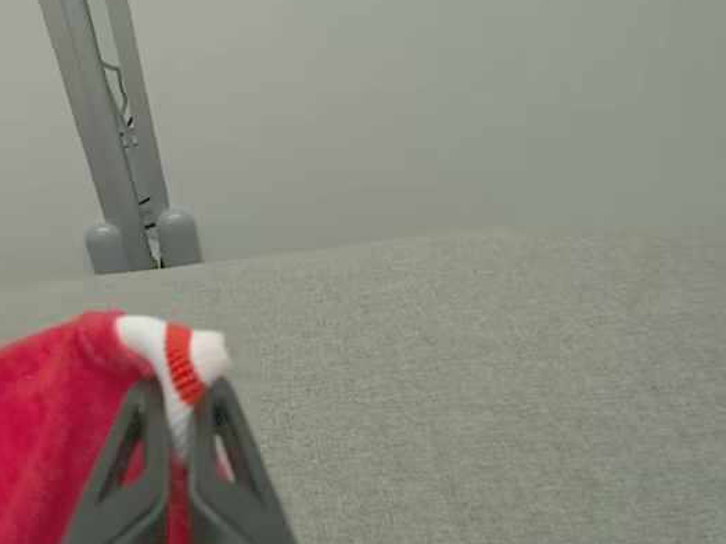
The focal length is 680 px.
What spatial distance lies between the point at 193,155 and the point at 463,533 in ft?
1.50

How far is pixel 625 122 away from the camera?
0.67 metres

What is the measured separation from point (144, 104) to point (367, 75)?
7.60 inches

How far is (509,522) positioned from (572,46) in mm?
467

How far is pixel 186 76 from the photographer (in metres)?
0.57

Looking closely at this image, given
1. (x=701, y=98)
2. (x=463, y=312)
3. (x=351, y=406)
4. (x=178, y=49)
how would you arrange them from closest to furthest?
(x=351, y=406) < (x=463, y=312) < (x=178, y=49) < (x=701, y=98)

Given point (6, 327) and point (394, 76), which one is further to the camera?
point (394, 76)

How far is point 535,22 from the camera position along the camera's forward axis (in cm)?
60.0

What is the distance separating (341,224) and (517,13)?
235mm

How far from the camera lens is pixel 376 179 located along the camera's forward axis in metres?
0.67

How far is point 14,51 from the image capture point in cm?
51.4

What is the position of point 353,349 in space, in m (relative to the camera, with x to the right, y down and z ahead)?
(-0.005, 0.036, 0.326)

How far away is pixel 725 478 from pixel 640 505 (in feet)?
0.12

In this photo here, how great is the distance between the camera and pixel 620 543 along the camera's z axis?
0.25 metres

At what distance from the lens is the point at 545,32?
606 mm

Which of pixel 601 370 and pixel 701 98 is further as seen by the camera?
pixel 701 98

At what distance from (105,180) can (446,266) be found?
0.37 metres

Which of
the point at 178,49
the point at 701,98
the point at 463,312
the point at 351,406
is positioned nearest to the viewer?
the point at 351,406

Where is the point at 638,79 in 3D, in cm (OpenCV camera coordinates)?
(22.1, -16.1, 64.7)

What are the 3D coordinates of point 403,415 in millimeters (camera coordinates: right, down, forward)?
(15, 58, 292)

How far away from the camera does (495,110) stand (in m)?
0.64

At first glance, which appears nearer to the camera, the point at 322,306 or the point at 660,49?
the point at 322,306

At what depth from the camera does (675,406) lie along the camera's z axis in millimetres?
306
